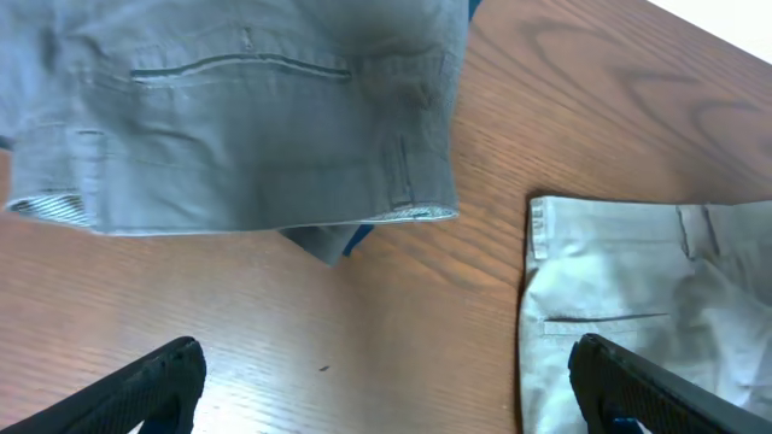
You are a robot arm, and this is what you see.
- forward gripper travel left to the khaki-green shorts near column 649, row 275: 238 millimetres
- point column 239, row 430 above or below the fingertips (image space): below
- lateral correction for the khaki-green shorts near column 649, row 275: right
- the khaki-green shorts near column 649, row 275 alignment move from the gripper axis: right 248 millimetres, then down 141 millimetres
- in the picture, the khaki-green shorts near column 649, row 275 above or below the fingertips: above
